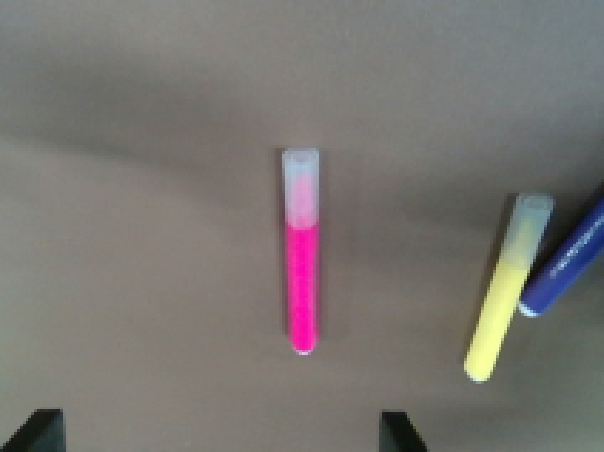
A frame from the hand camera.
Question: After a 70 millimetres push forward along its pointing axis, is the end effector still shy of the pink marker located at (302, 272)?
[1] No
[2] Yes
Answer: 2

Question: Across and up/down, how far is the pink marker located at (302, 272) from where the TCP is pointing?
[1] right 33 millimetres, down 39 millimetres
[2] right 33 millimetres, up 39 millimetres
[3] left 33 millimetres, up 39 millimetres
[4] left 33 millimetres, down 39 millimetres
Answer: 2

